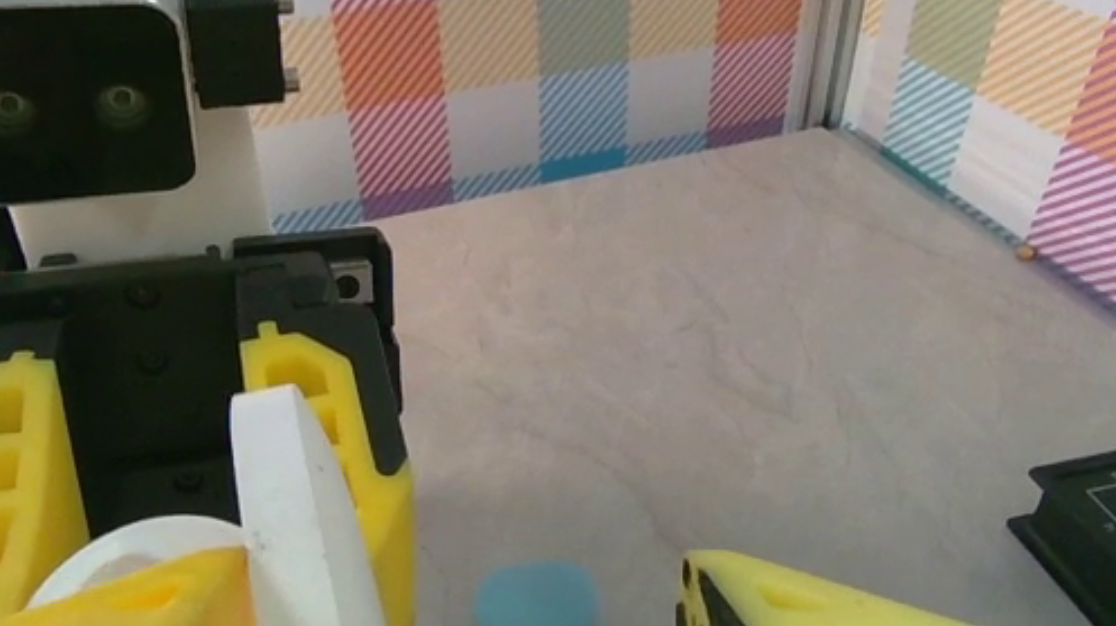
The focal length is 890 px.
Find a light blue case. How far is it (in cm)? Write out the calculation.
Position in the image: (535, 611)
Edges: (474, 610), (598, 610)
Size in pixels = 598 - 474 = 124 px
Actual size ≈ 5.8 cm
Distance from the camera = focal length · actual size / size in pixels = 890 · 5.8 / 124 = 41.6 cm
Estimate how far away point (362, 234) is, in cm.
19.7
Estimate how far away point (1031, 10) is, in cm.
63.3
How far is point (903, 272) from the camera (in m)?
0.644
